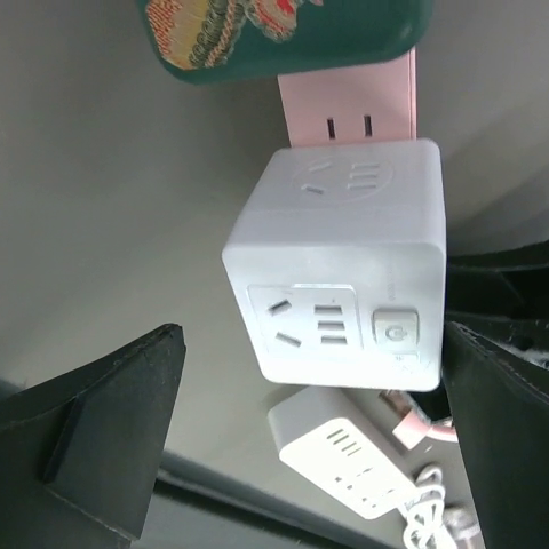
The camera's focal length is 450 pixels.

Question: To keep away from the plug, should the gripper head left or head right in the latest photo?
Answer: left

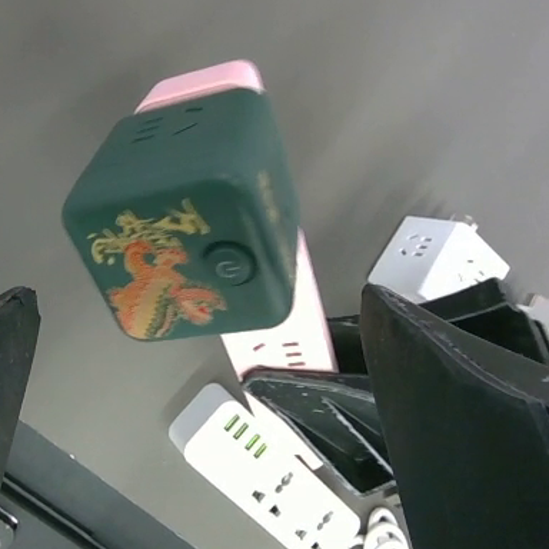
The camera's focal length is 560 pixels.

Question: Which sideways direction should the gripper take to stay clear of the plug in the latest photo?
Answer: left

